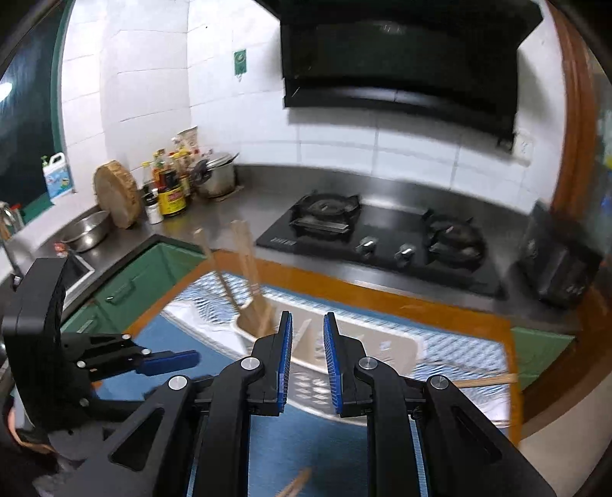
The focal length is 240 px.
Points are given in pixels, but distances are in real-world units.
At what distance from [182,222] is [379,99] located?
0.873 m

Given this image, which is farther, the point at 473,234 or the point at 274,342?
the point at 473,234

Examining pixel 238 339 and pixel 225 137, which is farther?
pixel 225 137

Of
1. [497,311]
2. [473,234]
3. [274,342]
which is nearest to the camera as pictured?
[274,342]

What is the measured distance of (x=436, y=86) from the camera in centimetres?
56.1

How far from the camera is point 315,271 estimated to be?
577 mm

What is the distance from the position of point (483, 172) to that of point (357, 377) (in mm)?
991

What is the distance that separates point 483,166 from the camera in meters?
0.690

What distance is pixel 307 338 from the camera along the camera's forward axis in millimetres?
270

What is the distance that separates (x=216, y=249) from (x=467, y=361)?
0.689 m

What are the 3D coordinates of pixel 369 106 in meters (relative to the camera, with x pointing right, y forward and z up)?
(0.228, 0.721, 0.513)

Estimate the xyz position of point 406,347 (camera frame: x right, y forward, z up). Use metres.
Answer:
(0.104, 0.213, -0.101)

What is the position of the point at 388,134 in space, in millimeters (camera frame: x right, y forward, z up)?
(317, 800, 442)

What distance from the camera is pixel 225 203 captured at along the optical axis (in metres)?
0.975

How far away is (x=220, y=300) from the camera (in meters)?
0.456

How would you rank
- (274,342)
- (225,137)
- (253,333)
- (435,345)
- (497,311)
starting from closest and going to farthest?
(274,342) < (253,333) < (435,345) < (497,311) < (225,137)

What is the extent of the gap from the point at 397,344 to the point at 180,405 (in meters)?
0.221

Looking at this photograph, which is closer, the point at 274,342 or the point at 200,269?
the point at 274,342

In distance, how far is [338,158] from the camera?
0.931 metres

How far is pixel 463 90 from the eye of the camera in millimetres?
523

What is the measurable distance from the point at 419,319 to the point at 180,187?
3.187 ft

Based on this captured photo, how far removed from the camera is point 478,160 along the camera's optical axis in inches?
27.18

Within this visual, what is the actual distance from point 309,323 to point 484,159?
915mm
